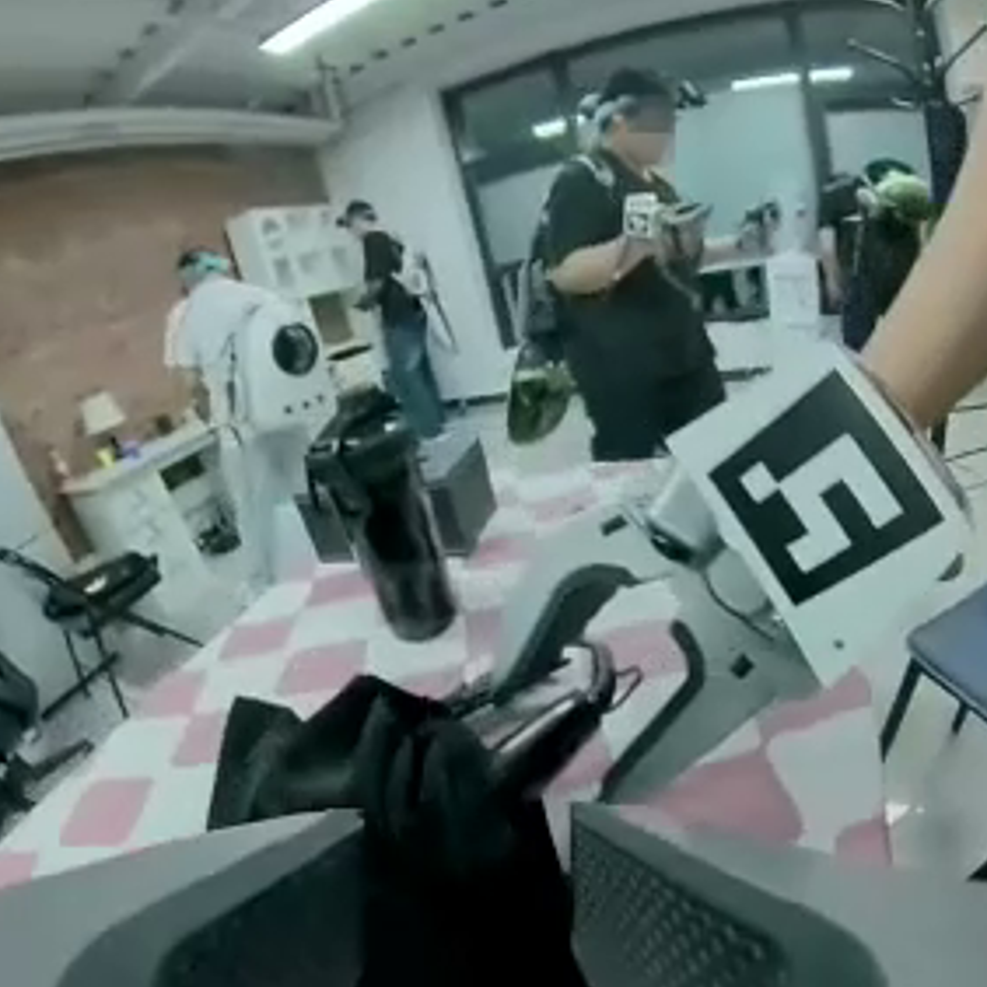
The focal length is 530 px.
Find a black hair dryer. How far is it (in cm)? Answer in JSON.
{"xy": [365, 481], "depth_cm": 37.9}
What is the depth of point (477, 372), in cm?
440.5
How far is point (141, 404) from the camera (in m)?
2.750
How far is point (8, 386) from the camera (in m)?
2.081
